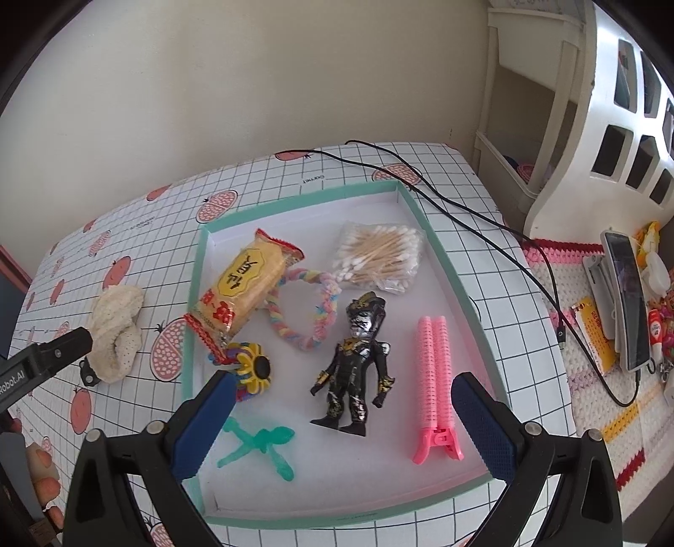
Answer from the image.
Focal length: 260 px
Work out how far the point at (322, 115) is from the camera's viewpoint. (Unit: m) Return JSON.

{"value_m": 0.390}

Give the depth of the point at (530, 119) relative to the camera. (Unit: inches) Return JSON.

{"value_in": 12.5}

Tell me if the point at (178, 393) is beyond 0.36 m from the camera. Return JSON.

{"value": false}

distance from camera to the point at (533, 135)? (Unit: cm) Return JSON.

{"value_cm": 34.5}

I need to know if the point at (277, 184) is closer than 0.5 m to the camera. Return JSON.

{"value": true}

